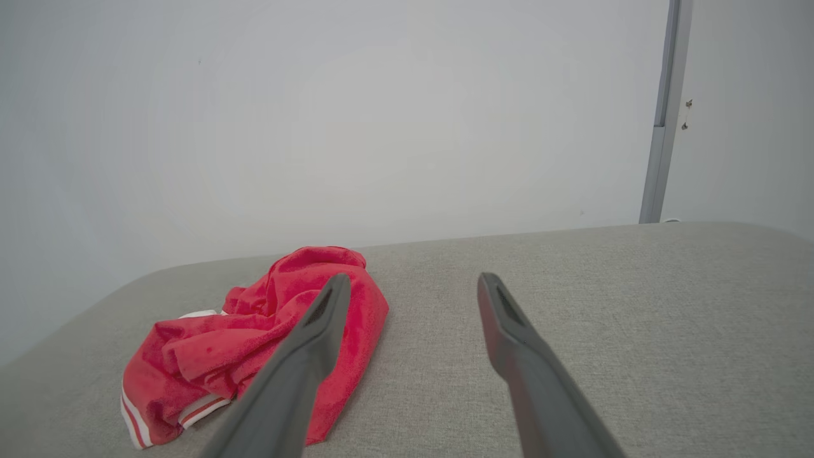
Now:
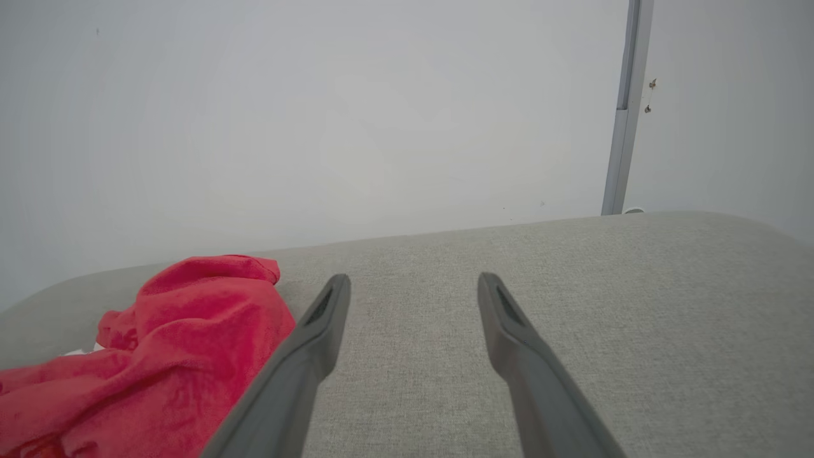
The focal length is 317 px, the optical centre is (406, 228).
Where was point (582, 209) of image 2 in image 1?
[621, 218]
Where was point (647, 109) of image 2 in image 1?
[684, 127]
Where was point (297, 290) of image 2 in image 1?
[374, 278]
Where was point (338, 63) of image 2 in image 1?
[400, 89]
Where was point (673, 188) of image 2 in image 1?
[711, 200]
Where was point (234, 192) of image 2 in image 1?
[303, 198]
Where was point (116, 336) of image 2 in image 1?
[243, 305]
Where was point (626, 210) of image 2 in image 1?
[663, 220]
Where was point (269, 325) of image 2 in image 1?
[370, 298]
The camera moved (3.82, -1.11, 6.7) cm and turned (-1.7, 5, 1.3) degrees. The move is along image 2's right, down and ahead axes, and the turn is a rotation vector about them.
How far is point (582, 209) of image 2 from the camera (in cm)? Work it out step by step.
In image 1: (621, 218)
Lens distortion: small
With the camera's turn undone = (621, 218) rotated by (1.7, -5, -1.3) degrees = (583, 205)
Parallax in y = 205 - 209 = -4 px, too small to triangulate
Estimated depth: about 55.2 cm
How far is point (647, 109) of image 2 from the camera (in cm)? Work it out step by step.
In image 1: (684, 127)
Lens distortion: small
With the camera's turn undone = (684, 127) rotated by (1.7, -5, -1.3) degrees = (639, 118)
Parallax in y = 118 - 109 = 9 px, too small to triangulate
Estimated depth: about 53.5 cm
